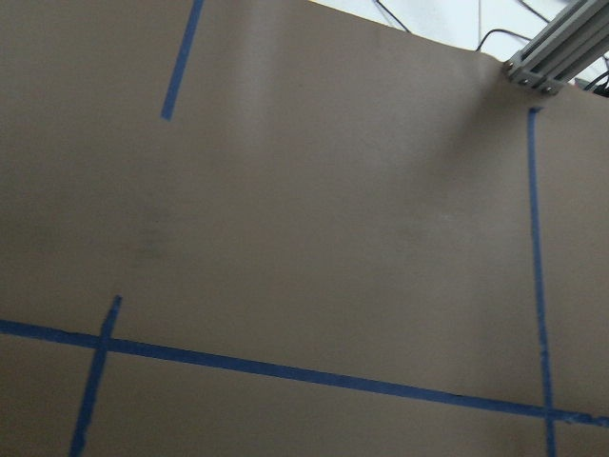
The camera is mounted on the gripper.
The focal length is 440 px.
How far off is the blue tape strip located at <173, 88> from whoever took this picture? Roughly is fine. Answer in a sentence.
Seen from the camera, the blue tape strip located at <173, 88> lies at a depth of 42 cm.
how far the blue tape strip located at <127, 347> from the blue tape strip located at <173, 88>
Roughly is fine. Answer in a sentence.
In the real scene, the blue tape strip located at <127, 347> and the blue tape strip located at <173, 88> are separated by 24 cm, point to point.
